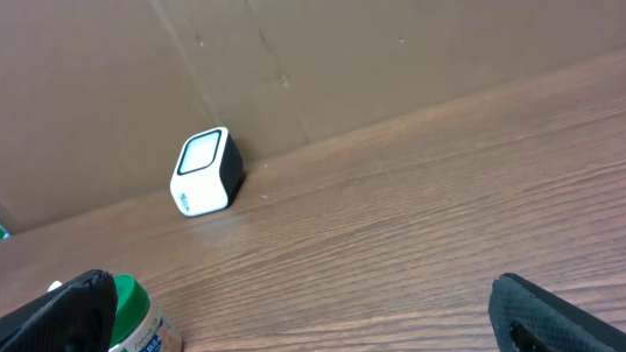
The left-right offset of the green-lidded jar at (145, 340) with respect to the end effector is 13.9 centimetres to the left.
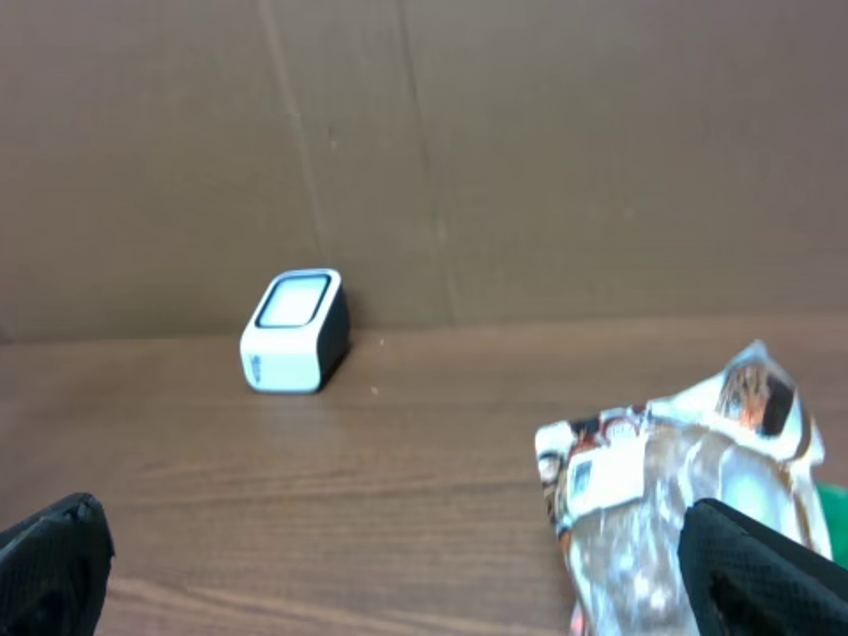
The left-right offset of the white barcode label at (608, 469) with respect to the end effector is 9.9 centimetres to the right.
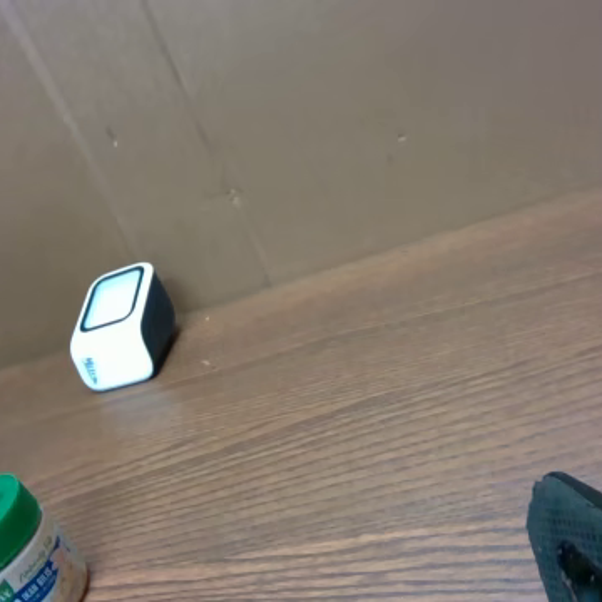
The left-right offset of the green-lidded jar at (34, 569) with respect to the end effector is 13.9 centimetres to the left.
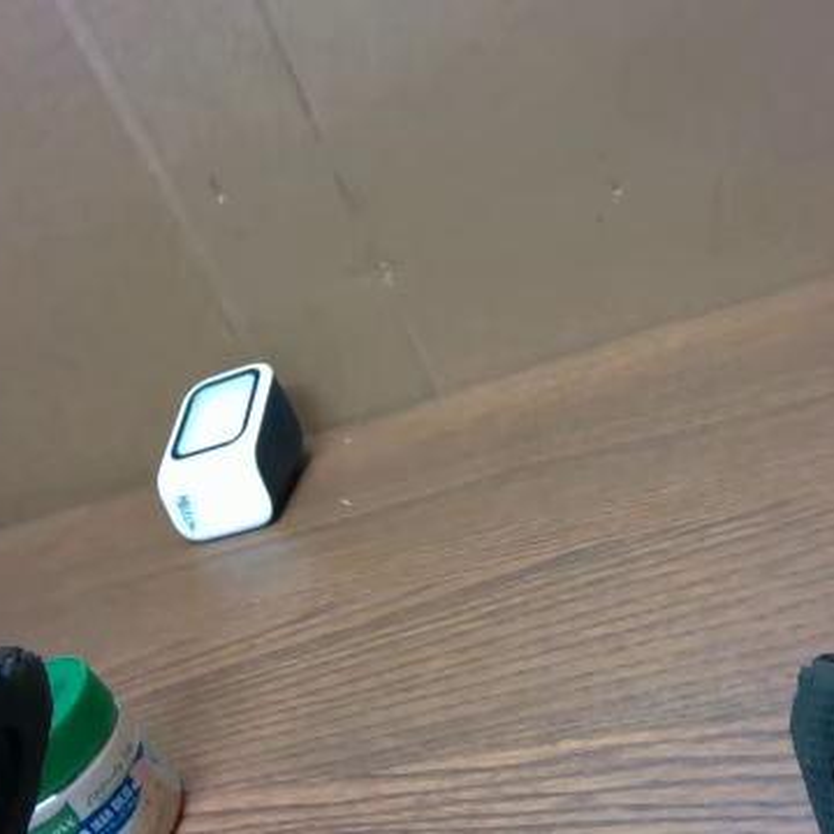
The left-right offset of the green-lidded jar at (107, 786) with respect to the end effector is 13.9 centimetres to the left.
